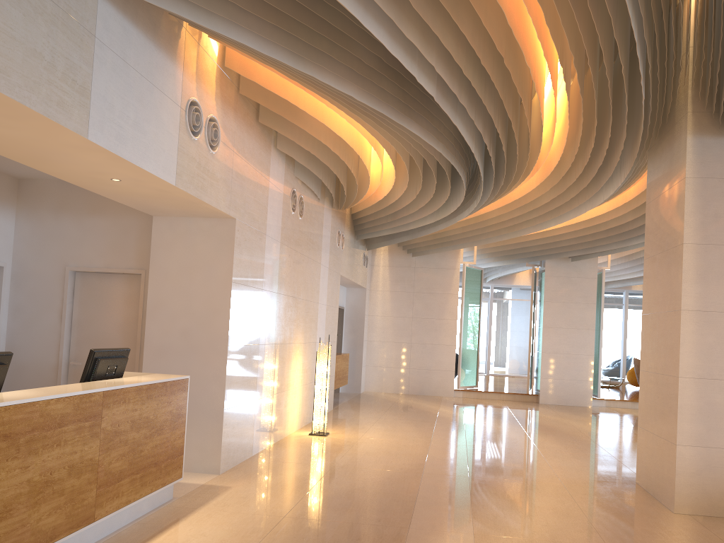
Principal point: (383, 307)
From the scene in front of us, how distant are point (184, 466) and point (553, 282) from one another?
1115 cm

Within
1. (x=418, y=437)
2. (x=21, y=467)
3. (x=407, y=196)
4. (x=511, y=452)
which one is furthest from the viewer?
(x=407, y=196)

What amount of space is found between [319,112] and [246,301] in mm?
2334

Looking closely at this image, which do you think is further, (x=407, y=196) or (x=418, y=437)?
(x=407, y=196)

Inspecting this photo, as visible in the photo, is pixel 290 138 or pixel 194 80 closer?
pixel 194 80

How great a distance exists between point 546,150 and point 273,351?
4547 mm

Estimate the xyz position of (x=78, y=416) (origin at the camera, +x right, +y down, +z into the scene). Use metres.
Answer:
(-1.89, 0.67, 3.89)

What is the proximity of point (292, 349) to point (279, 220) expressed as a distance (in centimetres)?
193

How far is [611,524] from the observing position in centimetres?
531

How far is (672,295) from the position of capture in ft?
20.0

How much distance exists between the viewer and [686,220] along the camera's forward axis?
5877 mm

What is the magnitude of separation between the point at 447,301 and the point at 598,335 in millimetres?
3846

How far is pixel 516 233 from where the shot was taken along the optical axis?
1211cm

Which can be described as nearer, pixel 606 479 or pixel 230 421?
pixel 230 421

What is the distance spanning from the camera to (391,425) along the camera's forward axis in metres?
10.3

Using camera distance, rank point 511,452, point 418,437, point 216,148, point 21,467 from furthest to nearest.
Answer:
point 418,437
point 511,452
point 216,148
point 21,467

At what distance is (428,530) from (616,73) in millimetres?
5785

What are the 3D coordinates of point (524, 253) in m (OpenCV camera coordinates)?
(3.51, -1.35, 15.66)

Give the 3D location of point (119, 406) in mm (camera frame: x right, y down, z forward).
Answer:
(-1837, 684, 4352)

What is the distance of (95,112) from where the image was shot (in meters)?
3.91

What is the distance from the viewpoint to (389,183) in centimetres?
1062

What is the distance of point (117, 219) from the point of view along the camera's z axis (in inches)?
267

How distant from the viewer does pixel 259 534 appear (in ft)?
15.0
